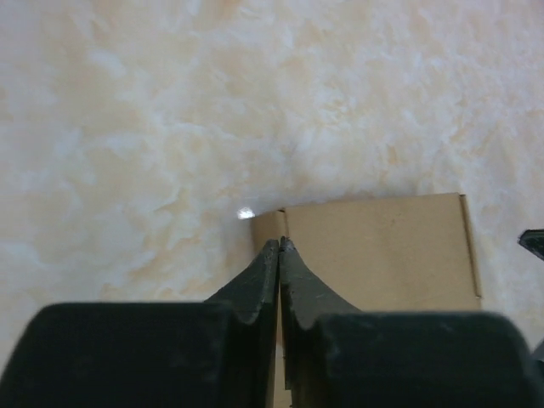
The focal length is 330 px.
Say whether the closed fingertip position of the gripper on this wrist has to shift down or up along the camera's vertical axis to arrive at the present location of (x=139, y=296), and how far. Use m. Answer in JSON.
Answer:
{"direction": "down", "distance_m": 0.041}

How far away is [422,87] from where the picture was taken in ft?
1.193

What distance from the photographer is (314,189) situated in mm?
287

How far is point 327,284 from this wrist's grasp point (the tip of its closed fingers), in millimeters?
86

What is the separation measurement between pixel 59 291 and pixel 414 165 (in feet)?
1.061

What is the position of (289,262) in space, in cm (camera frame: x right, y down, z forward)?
(0.4, 1.9, 11.2)

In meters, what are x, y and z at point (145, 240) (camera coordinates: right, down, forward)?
(-0.089, 0.024, 0.224)

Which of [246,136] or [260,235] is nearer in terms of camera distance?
[260,235]

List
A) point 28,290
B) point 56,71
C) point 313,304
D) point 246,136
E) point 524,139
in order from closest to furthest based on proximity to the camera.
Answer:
point 313,304 → point 28,290 → point 56,71 → point 246,136 → point 524,139

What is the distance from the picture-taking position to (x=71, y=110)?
215mm

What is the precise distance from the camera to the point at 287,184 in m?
0.276

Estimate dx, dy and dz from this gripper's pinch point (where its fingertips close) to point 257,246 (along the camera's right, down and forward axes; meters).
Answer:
(-0.016, 0.013, 0.106)

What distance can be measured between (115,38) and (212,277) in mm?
183

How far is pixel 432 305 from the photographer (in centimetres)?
25.7

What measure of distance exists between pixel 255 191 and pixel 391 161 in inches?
5.92

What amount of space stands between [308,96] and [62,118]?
19.2 cm

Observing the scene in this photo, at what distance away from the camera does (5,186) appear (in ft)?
0.640

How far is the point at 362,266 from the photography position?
0.768 feet

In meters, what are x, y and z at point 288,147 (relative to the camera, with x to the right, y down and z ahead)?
(0.010, -0.048, 0.281)

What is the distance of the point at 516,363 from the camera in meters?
0.030

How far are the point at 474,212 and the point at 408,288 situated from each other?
185 millimetres

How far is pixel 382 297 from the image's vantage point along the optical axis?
0.781 feet

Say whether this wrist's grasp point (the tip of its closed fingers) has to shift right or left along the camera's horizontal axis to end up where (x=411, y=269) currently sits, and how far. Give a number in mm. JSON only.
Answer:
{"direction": "right", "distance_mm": 103}

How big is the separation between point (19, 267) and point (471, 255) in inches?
13.09

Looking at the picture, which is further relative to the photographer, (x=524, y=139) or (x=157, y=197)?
(x=524, y=139)

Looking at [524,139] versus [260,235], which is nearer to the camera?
[260,235]

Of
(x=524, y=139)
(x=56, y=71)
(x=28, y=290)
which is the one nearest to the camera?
(x=28, y=290)
